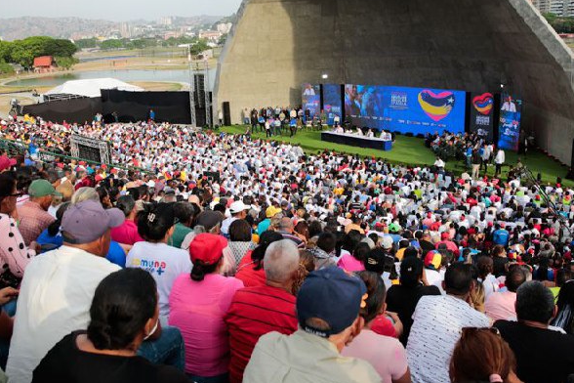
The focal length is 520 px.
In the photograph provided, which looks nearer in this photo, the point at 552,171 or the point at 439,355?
the point at 439,355

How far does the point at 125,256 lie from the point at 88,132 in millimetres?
23483

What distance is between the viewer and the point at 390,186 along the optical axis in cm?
1728

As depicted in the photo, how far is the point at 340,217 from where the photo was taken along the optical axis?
1221 centimetres

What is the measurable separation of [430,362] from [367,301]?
567 millimetres

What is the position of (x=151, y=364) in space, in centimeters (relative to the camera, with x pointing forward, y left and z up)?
(217, 55, -71)

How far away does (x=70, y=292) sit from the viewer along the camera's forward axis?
2898mm

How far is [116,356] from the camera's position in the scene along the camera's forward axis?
2.14 m

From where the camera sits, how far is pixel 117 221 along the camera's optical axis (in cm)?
400

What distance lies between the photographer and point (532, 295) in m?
3.48

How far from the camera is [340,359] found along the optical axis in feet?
7.41

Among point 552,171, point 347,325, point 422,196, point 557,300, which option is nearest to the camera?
point 347,325

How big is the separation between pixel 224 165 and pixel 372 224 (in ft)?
26.5

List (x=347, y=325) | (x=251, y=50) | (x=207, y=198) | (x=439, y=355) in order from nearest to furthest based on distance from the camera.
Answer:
1. (x=347, y=325)
2. (x=439, y=355)
3. (x=207, y=198)
4. (x=251, y=50)

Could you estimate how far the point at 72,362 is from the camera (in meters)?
2.12

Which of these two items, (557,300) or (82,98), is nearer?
(557,300)

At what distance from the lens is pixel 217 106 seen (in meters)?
34.2

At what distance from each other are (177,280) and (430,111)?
2541 centimetres

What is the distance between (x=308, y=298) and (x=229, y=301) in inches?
52.9

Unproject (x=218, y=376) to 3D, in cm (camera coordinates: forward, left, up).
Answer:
(367, 47, -127)

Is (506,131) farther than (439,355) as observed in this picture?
Yes

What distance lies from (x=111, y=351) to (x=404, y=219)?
12024 mm

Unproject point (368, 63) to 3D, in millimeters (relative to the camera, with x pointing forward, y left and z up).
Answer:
(32941, -5156, 8126)
